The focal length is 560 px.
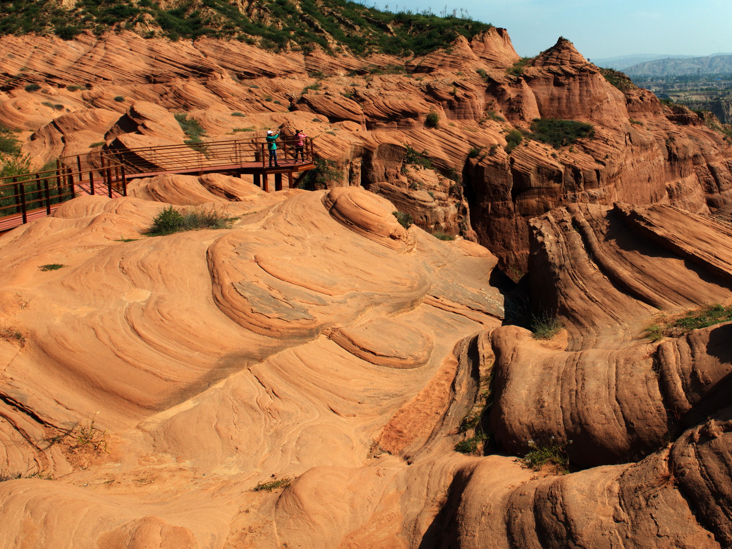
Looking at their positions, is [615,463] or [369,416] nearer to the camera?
[615,463]

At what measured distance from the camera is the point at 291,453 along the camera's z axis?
8.07 m

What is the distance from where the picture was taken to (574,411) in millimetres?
7134

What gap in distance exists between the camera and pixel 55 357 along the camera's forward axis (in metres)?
8.38

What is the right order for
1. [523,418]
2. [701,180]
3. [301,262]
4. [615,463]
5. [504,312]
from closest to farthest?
[615,463], [523,418], [301,262], [504,312], [701,180]

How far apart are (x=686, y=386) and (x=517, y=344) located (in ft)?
11.5

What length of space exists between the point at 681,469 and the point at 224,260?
8.35 metres

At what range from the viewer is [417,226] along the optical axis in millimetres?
20757

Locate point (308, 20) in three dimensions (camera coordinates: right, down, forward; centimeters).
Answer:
(-419, -1893, 4217)

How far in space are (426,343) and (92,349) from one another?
6.00 m

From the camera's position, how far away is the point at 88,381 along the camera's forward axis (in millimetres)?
8278

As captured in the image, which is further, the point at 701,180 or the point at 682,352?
the point at 701,180

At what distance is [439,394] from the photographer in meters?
10.1

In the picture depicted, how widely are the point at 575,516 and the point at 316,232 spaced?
974cm

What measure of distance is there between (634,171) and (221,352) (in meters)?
27.3

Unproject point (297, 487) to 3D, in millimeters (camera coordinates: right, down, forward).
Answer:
(-779, 2466, 6549)

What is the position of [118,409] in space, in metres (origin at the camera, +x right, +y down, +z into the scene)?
(-3.49, 1.92, 8.21)

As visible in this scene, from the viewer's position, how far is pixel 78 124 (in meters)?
24.6

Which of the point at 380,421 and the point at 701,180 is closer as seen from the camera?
the point at 380,421

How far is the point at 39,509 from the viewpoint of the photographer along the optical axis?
559cm

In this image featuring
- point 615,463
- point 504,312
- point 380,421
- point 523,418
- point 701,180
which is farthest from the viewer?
point 701,180

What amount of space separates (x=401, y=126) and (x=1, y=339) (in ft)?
70.3

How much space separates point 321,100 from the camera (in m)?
27.5
